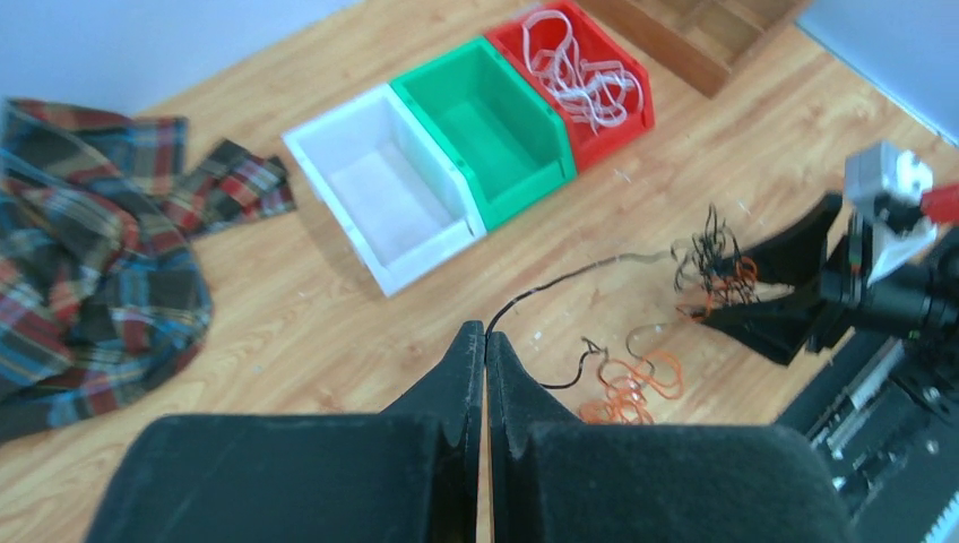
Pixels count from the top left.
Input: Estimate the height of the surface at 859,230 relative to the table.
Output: 19.7 centimeters
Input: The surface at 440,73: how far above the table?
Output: 6.7 centimeters
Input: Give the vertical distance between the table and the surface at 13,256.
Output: 5.0 centimeters
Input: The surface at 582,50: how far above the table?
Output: 5.0 centimeters
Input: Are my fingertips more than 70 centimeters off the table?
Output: no
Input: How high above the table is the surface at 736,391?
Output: 0.0 centimeters
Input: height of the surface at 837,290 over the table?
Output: 19.1 centimeters
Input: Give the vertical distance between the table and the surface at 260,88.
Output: 0.0 centimeters
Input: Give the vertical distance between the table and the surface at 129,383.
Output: 2.3 centimeters
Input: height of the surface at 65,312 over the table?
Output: 3.8 centimeters
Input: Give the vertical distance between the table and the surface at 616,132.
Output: 4.2 centimeters
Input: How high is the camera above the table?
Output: 47.6 centimeters
